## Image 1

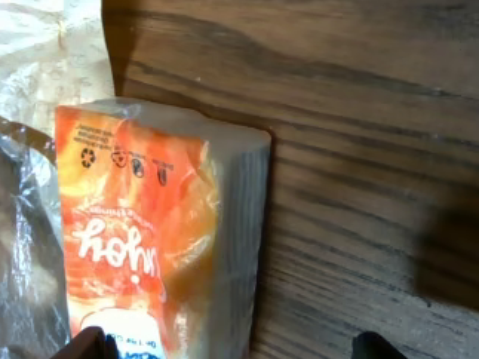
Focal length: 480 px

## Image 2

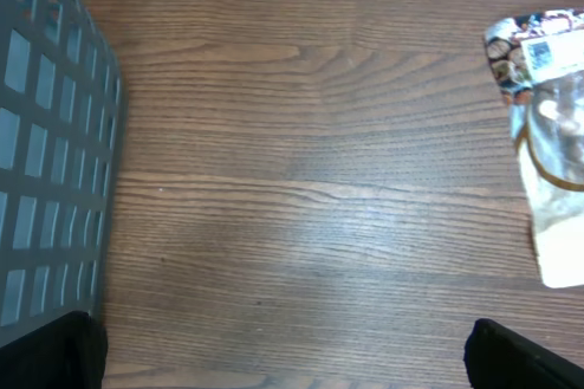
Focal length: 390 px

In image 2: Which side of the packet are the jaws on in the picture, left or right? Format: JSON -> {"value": "left"}
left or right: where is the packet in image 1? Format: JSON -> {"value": "left"}
